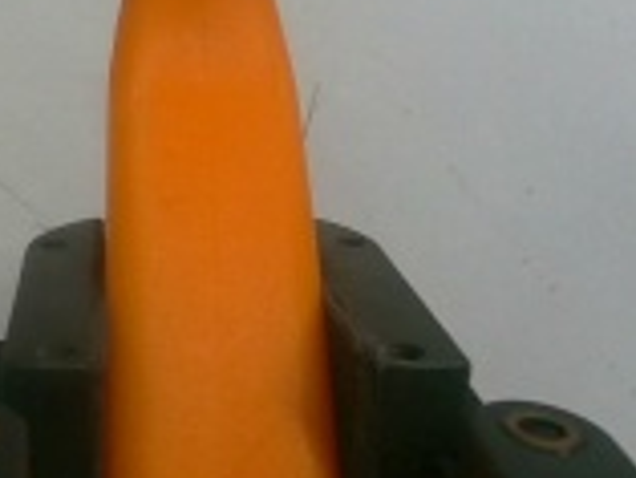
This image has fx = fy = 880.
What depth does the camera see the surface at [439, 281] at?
I'd estimate 23 centimetres.
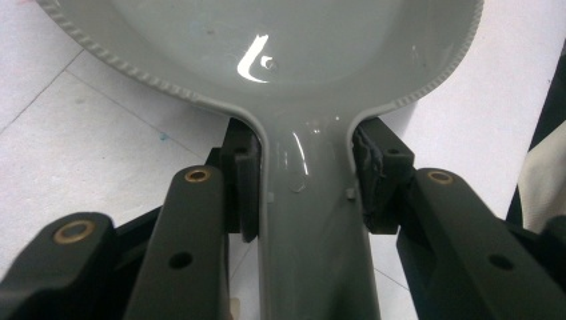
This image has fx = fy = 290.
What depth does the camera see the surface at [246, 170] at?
I'd estimate 8 centimetres.
